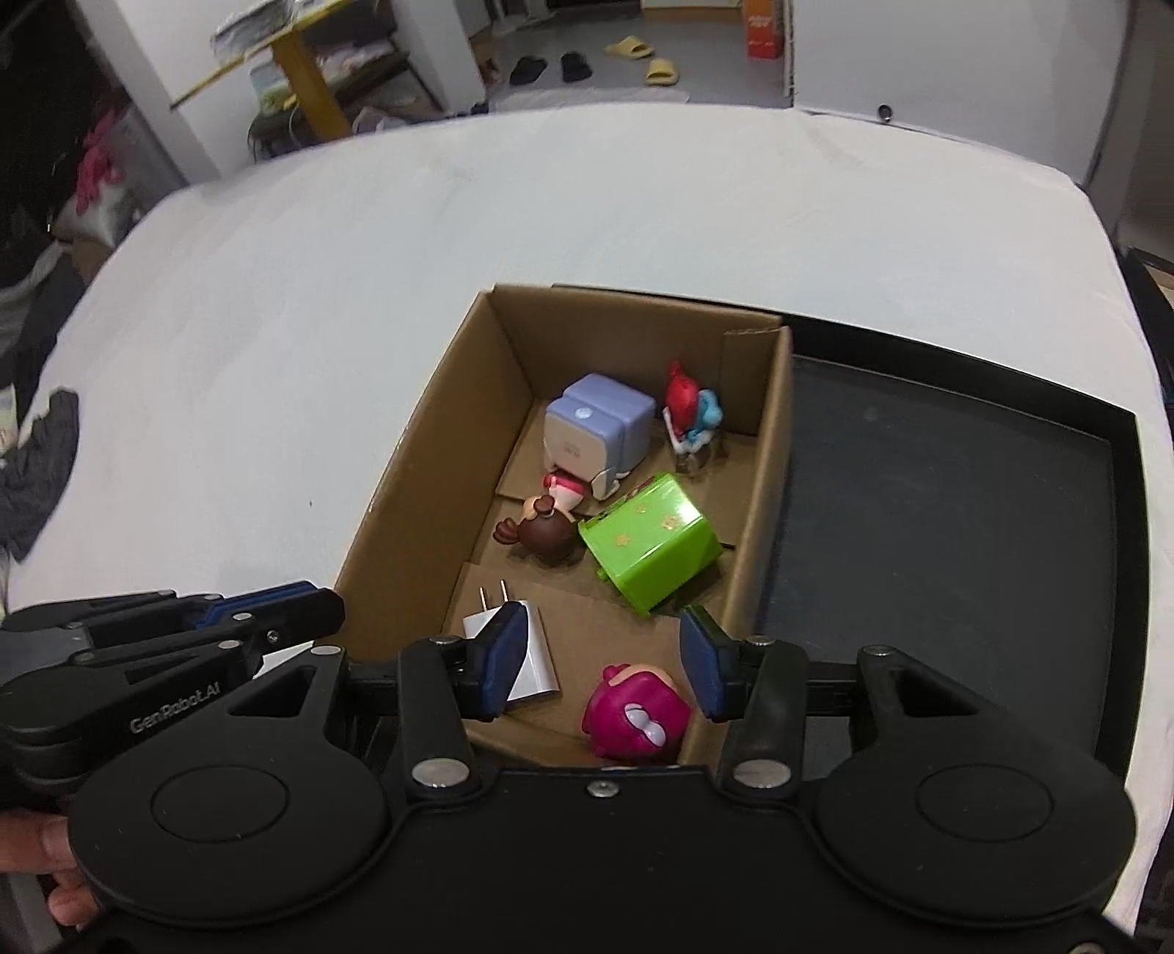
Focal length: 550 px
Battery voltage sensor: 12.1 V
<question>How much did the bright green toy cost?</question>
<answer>The photo can't tell me its price.</answer>
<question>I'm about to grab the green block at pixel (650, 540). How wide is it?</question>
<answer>52 millimetres.</answer>
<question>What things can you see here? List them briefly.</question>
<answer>I can see a cardboard box holding several small toys and a white plug adapter, a black tray, a white-covered surface, black gripper parts, part of a hand, and some slippers on the floor.</answer>
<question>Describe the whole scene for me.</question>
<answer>A black gripper is held over an open cardboard box that contains colourful toys and a white plug adapter. The box sits on a white surface, partly over a black tray. Behind it are a floor with slippers, pale walls and some clutter.</answer>
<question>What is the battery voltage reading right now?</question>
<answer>The battery voltage reads 12.1 V.</answer>
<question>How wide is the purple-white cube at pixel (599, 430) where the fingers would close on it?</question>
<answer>59 millimetres.</answer>
